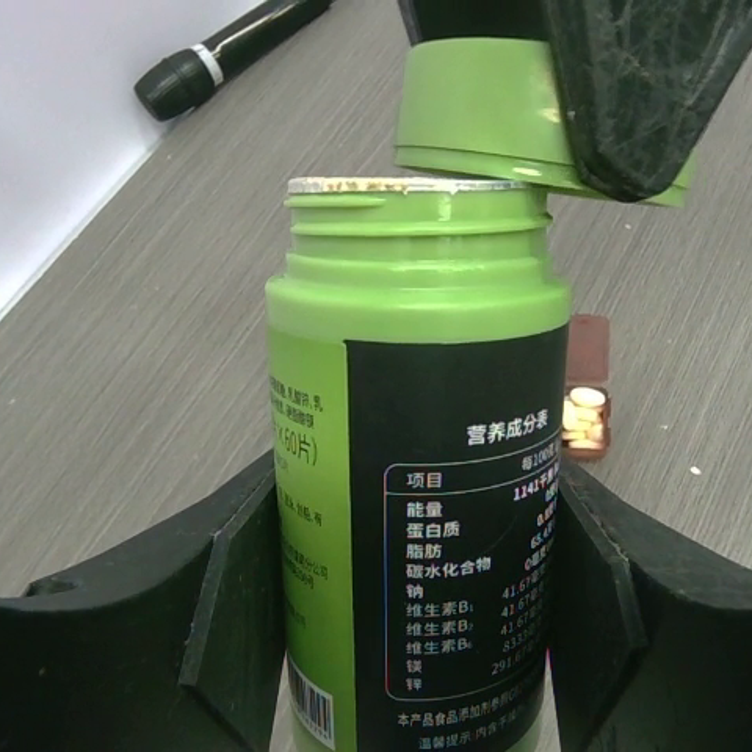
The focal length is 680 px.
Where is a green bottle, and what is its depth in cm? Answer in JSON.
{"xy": [422, 392], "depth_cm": 9.0}
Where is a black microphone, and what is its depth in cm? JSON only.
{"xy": [231, 57], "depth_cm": 60.4}
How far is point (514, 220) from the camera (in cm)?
9.1
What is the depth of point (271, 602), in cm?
11.6
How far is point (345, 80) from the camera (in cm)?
58.9
